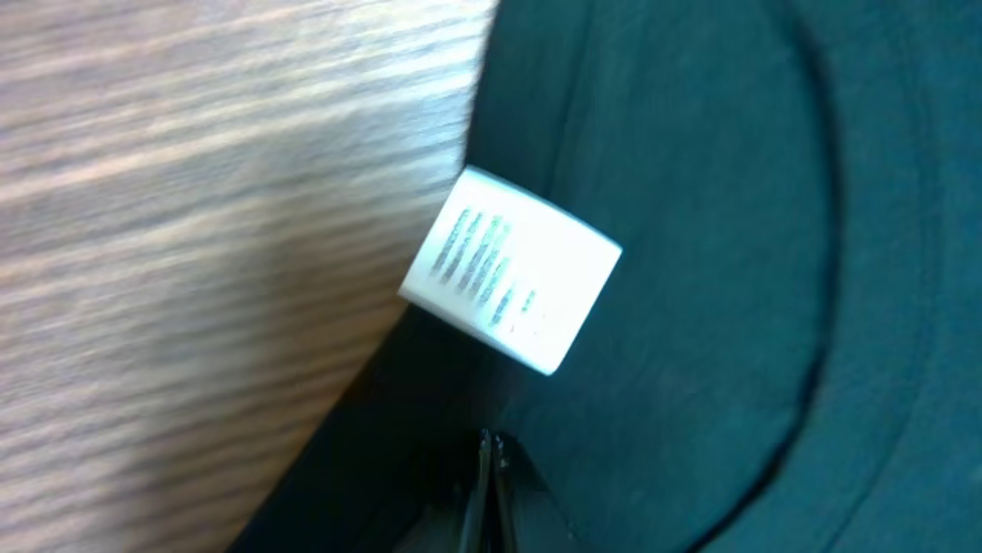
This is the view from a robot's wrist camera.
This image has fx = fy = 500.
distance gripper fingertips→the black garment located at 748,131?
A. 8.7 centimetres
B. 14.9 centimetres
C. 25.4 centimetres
A. 8.7 centimetres
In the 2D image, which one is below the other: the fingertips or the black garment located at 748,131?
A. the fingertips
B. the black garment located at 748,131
A. the fingertips
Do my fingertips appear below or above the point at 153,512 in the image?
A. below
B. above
B. above
